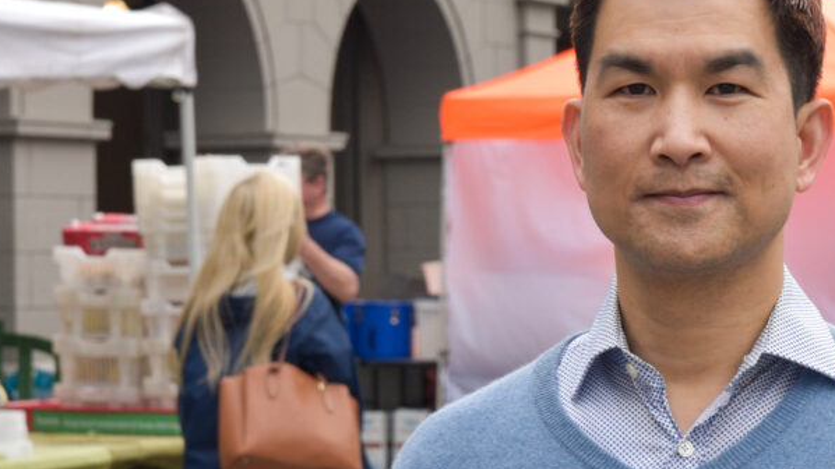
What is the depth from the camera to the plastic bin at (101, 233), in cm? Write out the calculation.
Opposite edges: (61, 240), (138, 227)
Actual span across the line of sight ≈ 37.1 cm
Span in pixels = √((138 - 61)² + (240 - 227)²) = 78 px
Focal length ≈ 2110 px
Depth = focal length × actual span / span in pixels = 2110 × 37.1 / 78 = 1003.6 cm
